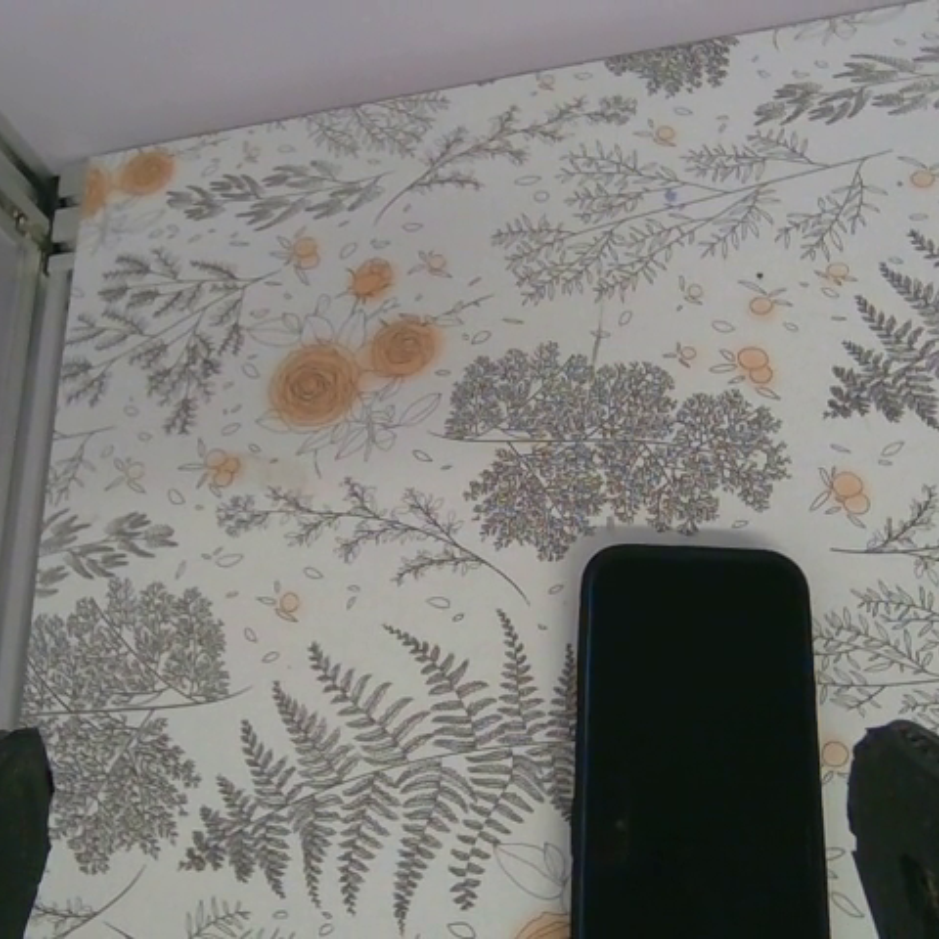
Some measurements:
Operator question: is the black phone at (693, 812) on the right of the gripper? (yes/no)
Yes
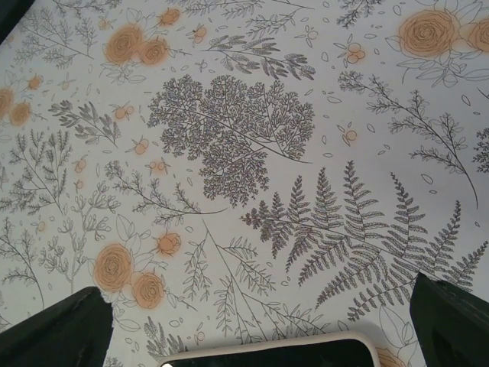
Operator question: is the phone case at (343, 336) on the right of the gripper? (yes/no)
Yes
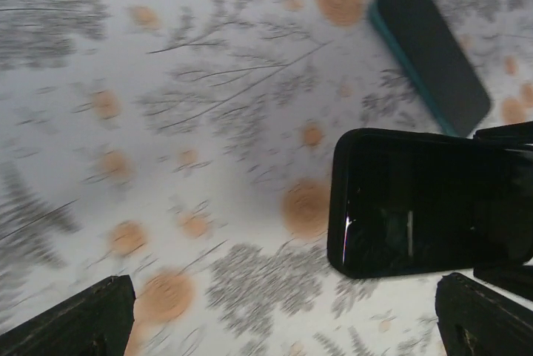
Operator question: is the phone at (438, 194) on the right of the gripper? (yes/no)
Yes
